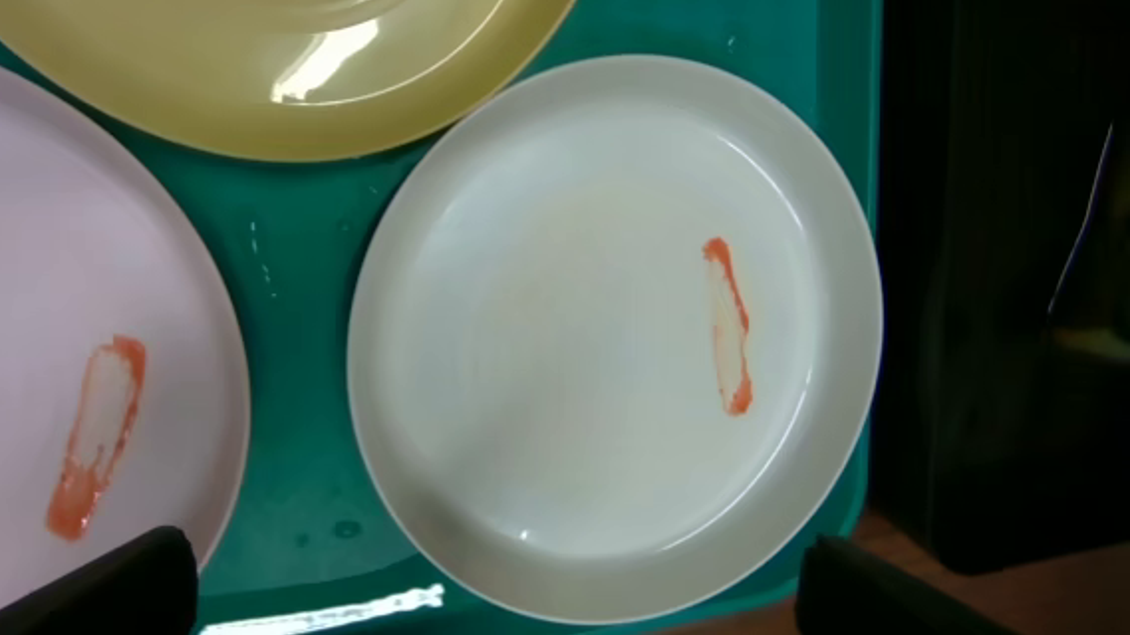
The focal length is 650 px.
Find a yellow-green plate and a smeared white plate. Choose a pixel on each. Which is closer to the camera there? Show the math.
Yellow-green plate: pixel (292, 68), depth ≈ 18.6 cm
Smeared white plate: pixel (606, 465), depth ≈ 23.3 cm
Depths: 18.6 < 23.3
Closer to the camera: yellow-green plate
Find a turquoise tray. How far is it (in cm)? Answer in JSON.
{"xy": [316, 558], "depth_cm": 21.7}
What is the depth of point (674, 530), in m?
0.243
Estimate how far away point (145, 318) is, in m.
0.188
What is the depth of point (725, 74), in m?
0.203
